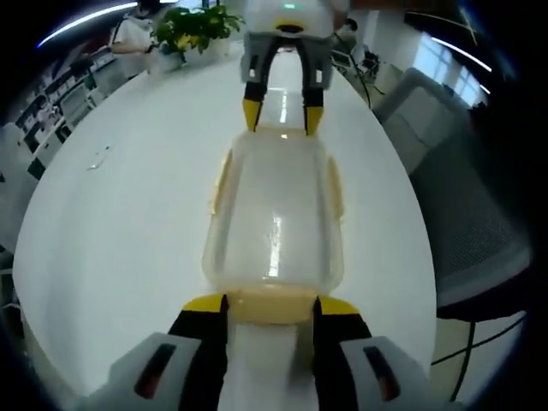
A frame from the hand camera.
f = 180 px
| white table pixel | <128, 214> |
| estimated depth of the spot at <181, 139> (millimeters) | 250 |
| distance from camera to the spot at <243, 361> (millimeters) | 116 |
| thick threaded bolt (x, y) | can't see any thick threaded bolt |
